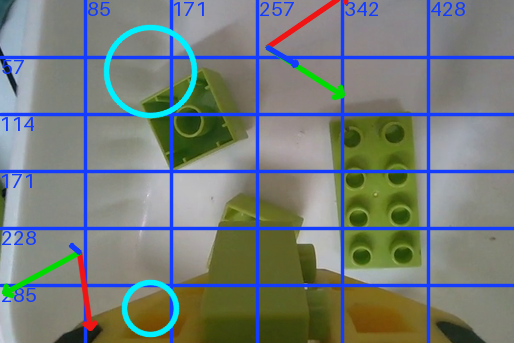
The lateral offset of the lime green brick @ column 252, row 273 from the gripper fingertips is 0.3 cm left.
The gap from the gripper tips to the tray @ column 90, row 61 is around 9.5 cm.
